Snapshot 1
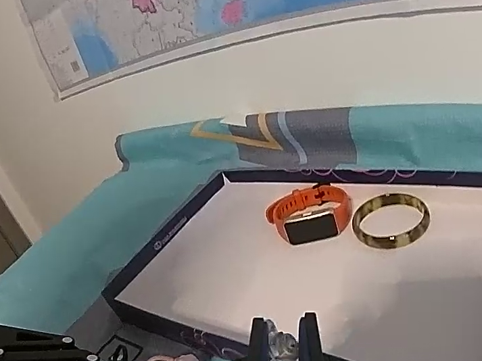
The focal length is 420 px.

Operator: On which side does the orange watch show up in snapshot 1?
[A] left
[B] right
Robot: B
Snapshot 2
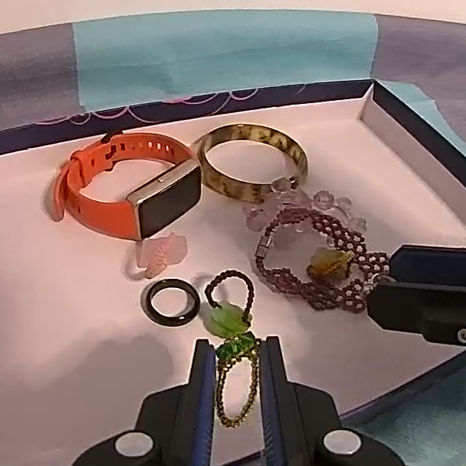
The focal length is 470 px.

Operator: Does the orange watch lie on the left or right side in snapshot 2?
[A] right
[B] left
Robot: B
